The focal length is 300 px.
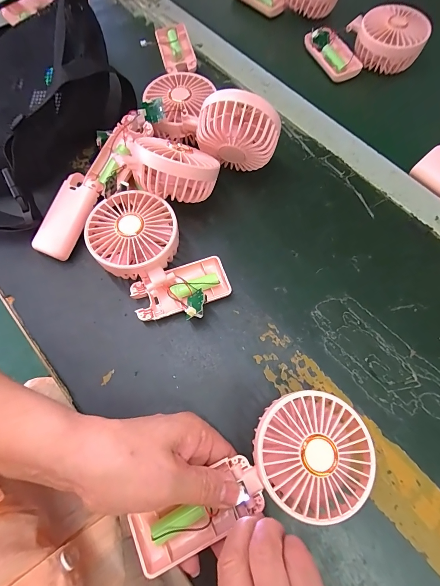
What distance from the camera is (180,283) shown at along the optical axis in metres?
0.298

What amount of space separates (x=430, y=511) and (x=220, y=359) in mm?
209

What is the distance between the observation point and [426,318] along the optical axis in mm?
302

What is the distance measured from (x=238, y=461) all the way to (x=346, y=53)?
0.514 m

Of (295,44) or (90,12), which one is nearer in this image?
(90,12)

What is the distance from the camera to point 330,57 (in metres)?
0.412

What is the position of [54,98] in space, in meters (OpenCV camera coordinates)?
(-0.163, -0.191, 0.298)

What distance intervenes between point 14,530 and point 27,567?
2.3 cm

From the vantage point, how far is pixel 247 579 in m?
0.167

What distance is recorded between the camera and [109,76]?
1.054 ft

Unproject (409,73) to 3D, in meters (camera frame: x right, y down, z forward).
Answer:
(0.252, -0.292, 0.407)

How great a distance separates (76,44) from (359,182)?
33.6cm

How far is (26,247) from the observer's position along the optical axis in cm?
32.6

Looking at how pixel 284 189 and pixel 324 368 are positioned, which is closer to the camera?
pixel 324 368

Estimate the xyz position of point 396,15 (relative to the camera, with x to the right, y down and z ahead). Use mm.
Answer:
(218, -344, 378)

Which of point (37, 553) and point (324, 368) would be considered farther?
point (324, 368)

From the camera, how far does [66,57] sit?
30.4 centimetres

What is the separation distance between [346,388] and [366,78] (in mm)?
407

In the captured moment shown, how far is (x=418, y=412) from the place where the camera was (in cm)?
27.3

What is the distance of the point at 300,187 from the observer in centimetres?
35.5

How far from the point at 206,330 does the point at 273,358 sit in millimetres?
71

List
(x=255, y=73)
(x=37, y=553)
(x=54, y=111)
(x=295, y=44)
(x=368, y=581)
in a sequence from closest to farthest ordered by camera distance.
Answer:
(x=37, y=553) → (x=368, y=581) → (x=54, y=111) → (x=255, y=73) → (x=295, y=44)

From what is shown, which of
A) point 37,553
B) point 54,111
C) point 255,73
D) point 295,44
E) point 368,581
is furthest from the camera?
point 295,44
